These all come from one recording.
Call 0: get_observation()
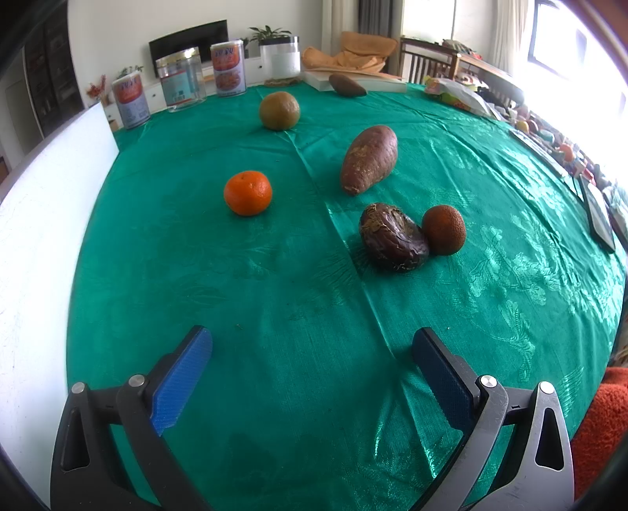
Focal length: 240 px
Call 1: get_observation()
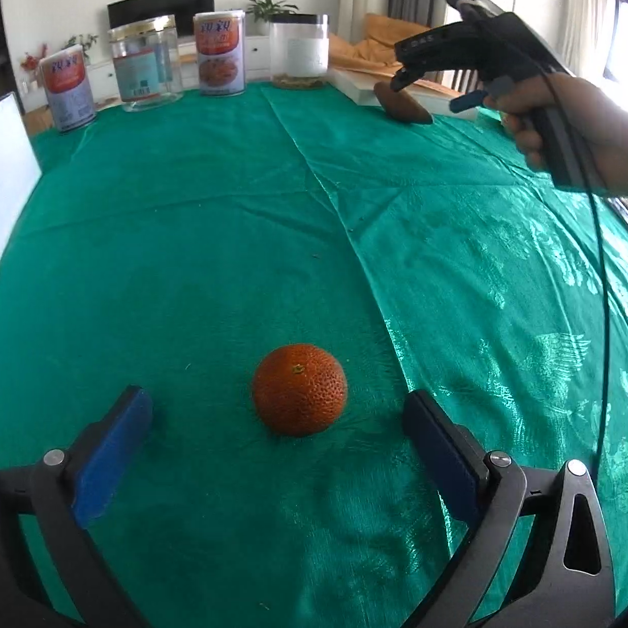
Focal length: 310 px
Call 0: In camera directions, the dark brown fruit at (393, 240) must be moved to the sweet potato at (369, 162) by 0.00 metres to the left, 0.06 metres up and 0.04 metres forward.
